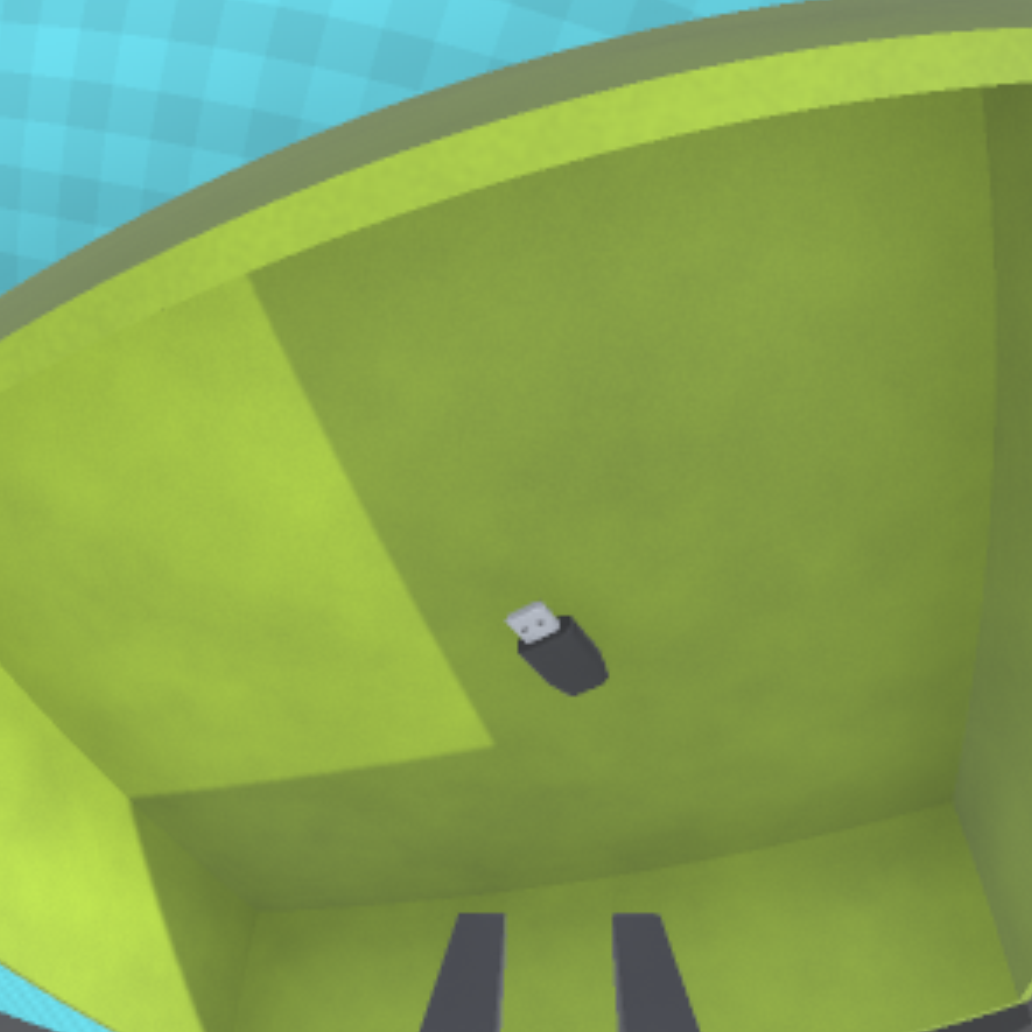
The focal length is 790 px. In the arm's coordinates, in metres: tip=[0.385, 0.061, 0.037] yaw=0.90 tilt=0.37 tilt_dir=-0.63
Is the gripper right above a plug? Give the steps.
Plug: at (557, 648)
Spot straight below the gripper: (555, 666)
Error right in the image ≈ 0.000 m
Error up in the image ≈ 0.005 m
Image right, in the arm's axes = (cos(yaw), sin(yaw)) = (cos(0.90), sin(0.90)) = (0.622, 0.783)
Image up, in the arm's axes = (-sin(yaw), cos(yaw)) = (-0.783, 0.622)
Move = error right · image right + error up · image up = 0.000 · (0.622, 0.783) + 0.005 · (-0.783, 0.622) = (-0.004, 0.003) m
New position = tip + move = (0.385, 0.061) + (-0.004, 0.003) = (0.381, 0.064) m
Length of the move = √((-0.004)² + 0.003²) = 0.005 m
Lined up (within 0.02 m)? 0.005 < 0.02, so yes
